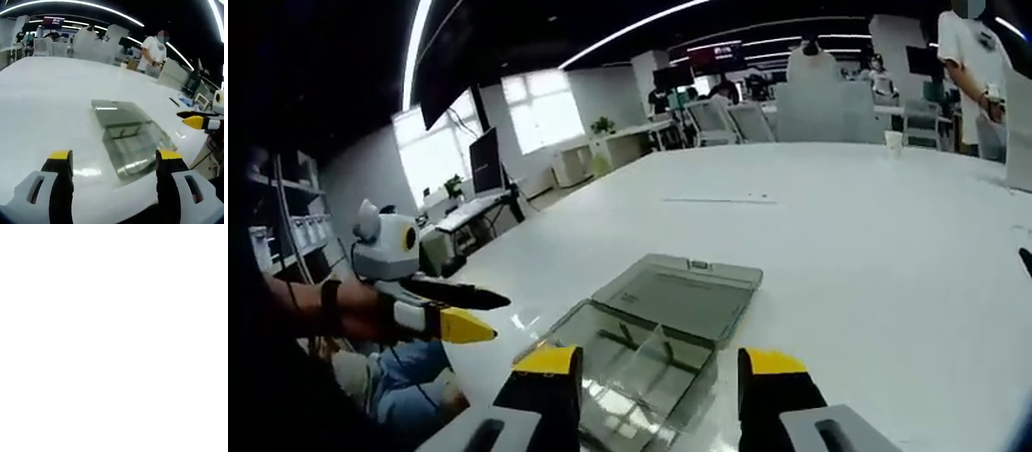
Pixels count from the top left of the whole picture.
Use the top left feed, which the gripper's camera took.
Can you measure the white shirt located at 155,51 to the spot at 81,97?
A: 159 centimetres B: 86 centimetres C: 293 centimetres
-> A
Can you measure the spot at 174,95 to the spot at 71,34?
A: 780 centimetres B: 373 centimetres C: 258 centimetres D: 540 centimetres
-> D
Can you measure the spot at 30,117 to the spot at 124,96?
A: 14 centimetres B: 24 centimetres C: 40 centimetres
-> C
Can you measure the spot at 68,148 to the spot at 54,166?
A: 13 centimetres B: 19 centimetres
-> A
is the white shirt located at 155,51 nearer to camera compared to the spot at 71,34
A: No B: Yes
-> B
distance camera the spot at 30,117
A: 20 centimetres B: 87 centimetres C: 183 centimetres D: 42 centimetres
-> A
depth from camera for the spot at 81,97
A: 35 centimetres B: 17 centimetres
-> A
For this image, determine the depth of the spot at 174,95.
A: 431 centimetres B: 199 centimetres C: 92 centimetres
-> C
